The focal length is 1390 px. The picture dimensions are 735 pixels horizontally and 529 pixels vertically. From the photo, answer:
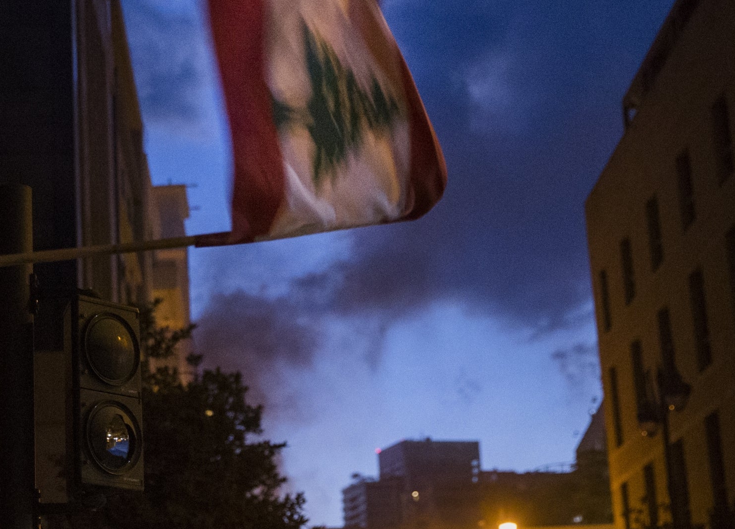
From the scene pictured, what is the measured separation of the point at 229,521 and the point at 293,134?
22.4 meters

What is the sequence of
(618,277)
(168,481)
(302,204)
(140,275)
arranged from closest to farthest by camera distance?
(302,204)
(168,481)
(618,277)
(140,275)

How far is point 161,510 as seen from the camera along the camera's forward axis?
89.3 ft

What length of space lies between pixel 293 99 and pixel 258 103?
0.50 feet

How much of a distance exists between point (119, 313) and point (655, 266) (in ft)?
116

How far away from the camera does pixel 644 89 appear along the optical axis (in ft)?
142

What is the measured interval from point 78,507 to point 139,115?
59.4 m

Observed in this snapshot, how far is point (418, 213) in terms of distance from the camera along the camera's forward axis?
6162 millimetres

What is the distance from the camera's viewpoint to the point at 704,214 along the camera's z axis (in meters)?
35.6

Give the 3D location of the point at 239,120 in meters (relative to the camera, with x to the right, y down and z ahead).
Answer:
(-0.54, -0.60, 5.86)

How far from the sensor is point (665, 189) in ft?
128

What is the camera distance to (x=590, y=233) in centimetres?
4847

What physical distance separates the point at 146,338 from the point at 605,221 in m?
19.8

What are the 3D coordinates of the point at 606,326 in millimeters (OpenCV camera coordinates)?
(7951, 2083, 46756)

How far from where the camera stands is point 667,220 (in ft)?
128

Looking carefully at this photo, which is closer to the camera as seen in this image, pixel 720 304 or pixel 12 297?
pixel 12 297

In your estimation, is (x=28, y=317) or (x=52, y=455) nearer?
(x=28, y=317)

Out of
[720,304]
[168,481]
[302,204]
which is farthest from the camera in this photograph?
[720,304]

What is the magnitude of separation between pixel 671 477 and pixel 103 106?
26847 millimetres

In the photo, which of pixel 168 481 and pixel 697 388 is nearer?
pixel 168 481

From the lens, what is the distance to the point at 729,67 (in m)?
33.1

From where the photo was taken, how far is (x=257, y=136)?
5864 mm

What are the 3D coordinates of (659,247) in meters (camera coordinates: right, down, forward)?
(8.44, -0.49, 40.86)
